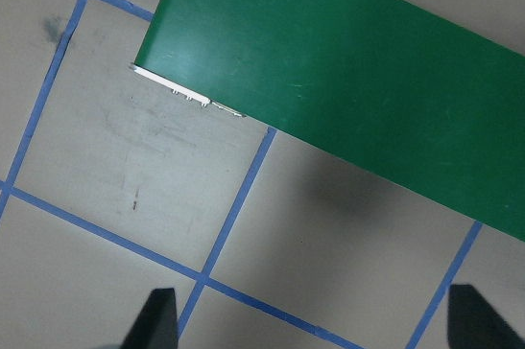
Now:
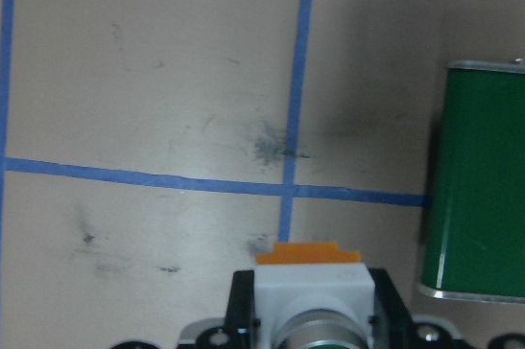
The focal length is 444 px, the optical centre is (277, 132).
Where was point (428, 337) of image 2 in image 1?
on the gripper
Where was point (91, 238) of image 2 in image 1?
out of view
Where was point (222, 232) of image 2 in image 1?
[28, 4]
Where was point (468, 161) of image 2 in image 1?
out of view
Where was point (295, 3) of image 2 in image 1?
out of view
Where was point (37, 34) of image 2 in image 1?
out of view
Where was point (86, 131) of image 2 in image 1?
out of view
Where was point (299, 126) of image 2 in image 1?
out of view
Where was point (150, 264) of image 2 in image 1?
out of view
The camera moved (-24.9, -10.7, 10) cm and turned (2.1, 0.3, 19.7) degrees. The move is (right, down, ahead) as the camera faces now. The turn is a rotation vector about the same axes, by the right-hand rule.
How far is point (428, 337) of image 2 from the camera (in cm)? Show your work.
Same point in image 1: it moves with the camera, so can't triangulate
Depth ≈ 11.0 cm
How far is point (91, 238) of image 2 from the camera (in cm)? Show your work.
Same point in image 1: out of view, so can't triangulate
Depth ≈ 37.6 cm
